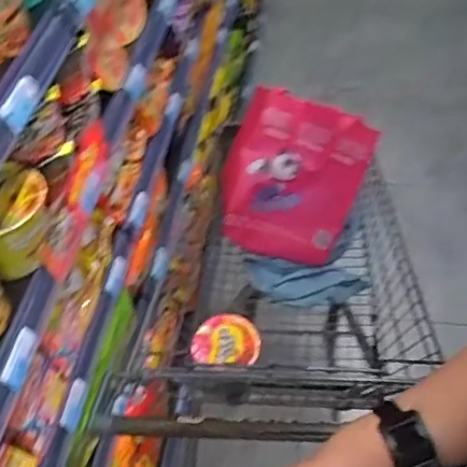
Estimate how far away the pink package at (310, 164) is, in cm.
133.7
